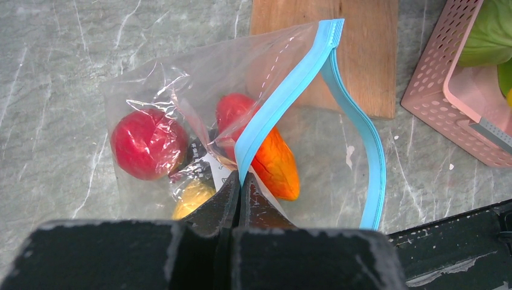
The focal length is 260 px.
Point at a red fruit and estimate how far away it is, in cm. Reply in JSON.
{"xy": [150, 138], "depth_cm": 25.1}
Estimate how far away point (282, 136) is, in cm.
34.8
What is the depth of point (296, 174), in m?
0.24
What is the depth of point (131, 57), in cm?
31.7
